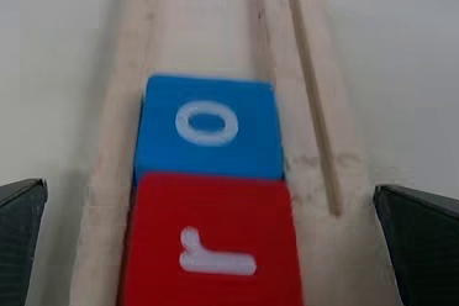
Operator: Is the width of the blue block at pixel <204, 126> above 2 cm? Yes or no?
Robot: yes
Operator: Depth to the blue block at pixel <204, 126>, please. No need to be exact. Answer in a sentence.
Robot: I'd estimate 11 cm.
